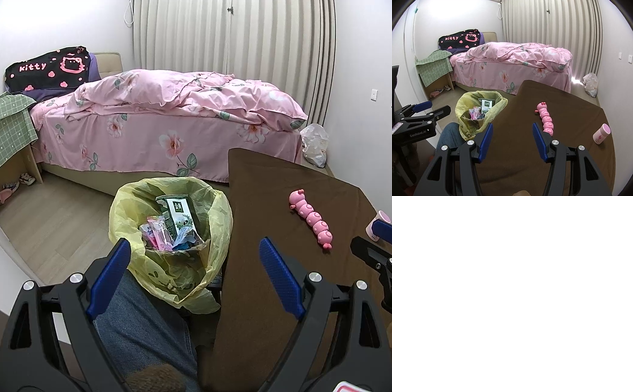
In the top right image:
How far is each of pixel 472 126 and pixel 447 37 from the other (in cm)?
197.7

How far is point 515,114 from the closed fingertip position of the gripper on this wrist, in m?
0.193

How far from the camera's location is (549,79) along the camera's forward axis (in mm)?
551

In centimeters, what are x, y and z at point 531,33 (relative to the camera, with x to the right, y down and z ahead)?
(48.3, -174.5, 192.1)

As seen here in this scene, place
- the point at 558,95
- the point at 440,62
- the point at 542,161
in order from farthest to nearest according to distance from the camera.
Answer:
the point at 440,62 > the point at 558,95 > the point at 542,161

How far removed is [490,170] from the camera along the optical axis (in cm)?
16.9

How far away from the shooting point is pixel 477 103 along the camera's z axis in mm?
452

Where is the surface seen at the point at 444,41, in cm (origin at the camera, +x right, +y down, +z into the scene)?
(-132.0, -115.5, 115.2)

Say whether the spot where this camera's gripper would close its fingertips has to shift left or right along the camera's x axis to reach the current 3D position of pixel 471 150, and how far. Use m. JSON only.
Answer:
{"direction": "left", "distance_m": 0.037}

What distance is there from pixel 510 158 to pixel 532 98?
0.273 meters

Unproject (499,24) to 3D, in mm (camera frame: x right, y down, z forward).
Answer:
(-414, -2327, 2102)

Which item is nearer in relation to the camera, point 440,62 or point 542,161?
point 542,161

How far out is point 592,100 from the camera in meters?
1.223

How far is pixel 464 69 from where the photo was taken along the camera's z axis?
1114mm

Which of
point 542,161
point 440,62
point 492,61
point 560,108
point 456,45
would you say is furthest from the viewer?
point 456,45

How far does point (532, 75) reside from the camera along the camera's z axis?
24.09 inches

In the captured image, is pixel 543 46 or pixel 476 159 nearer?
pixel 476 159

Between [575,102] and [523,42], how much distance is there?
2409 millimetres

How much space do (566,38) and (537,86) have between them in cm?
201.0

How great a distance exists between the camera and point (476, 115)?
15.83 inches

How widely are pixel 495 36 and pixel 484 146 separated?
2806mm

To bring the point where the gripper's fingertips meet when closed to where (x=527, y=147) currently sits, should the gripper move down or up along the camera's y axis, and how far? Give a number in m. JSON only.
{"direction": "down", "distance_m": 0.088}

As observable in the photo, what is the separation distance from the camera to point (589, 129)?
27.0 centimetres

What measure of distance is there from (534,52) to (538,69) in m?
0.127

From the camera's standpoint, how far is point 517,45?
0.800 m

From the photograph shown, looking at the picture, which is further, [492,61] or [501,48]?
[492,61]

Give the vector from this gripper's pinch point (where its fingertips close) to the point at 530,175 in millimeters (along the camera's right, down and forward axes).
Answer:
(39, 136, 36)
